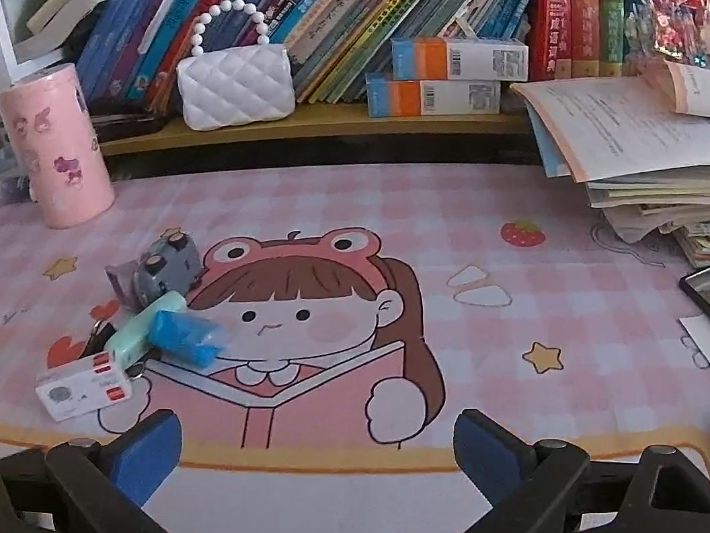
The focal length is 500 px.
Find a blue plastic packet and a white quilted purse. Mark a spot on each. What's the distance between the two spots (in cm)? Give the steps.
Blue plastic packet: pixel (181, 334), depth ≈ 29.6 cm
White quilted purse: pixel (233, 85), depth ≈ 50.8 cm
Gap across the image ≈ 25.2 cm
Depth gap = 50.8 − 29.6 = 21.2 cm
Distance = √(gap across the image² + depth gap²) = √(25.2² + 21.2²) = 32.9 cm
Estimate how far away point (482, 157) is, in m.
0.521
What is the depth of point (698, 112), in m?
0.278
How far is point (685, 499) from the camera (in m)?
0.065
